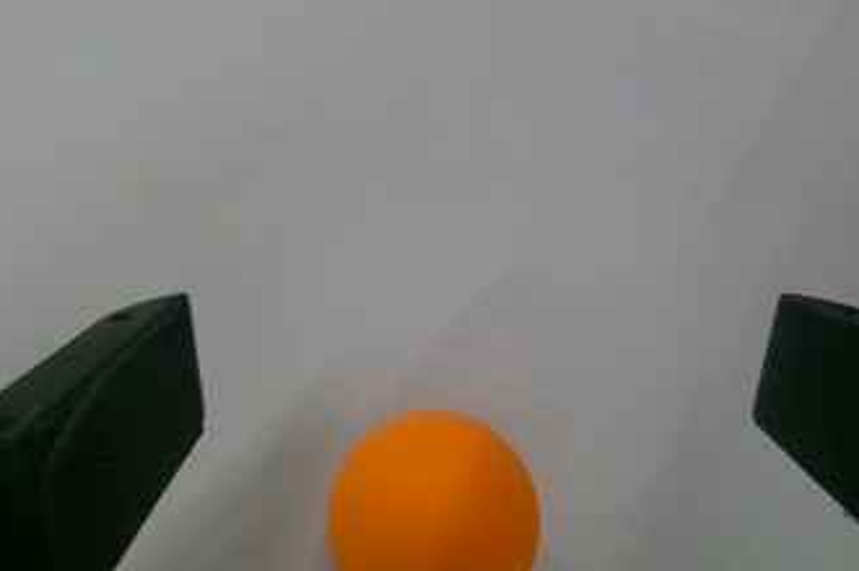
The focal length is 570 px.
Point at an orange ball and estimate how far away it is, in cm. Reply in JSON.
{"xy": [434, 512], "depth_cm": 9.4}
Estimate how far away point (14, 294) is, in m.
0.140
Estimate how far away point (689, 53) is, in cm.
22.9
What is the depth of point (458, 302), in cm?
15.7
